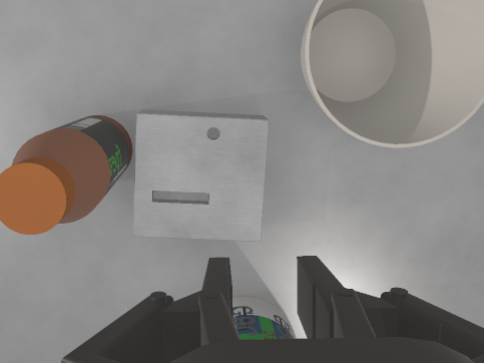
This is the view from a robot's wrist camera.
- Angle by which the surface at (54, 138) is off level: 67°
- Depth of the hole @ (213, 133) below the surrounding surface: 0.6 centimetres
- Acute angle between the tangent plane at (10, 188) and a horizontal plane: 0°
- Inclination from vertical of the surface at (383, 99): 13°
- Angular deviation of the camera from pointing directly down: 15°
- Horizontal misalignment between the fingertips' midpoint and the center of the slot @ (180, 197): 3.6 centimetres
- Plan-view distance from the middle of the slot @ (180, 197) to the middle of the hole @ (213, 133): 4.4 centimetres
